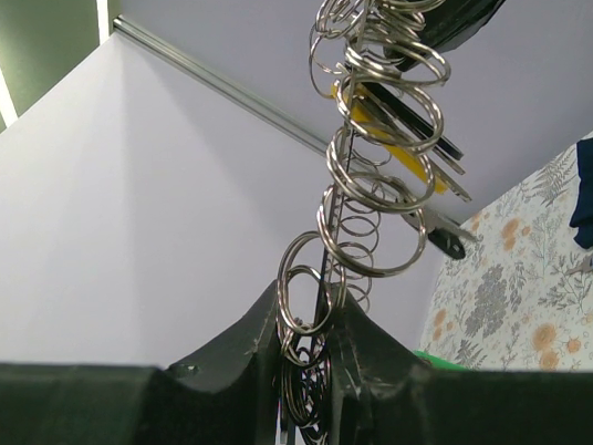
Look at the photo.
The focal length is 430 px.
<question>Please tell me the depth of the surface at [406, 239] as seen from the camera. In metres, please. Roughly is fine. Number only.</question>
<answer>1.02</answer>
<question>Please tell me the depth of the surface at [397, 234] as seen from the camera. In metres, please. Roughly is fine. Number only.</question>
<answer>1.02</answer>
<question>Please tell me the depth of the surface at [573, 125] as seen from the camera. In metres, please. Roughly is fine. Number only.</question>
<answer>0.76</answer>
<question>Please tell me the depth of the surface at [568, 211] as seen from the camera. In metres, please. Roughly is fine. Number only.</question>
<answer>0.64</answer>
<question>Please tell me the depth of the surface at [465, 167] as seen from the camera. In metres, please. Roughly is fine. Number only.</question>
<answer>0.93</answer>
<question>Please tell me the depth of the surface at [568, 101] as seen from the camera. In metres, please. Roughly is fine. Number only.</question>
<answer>0.74</answer>
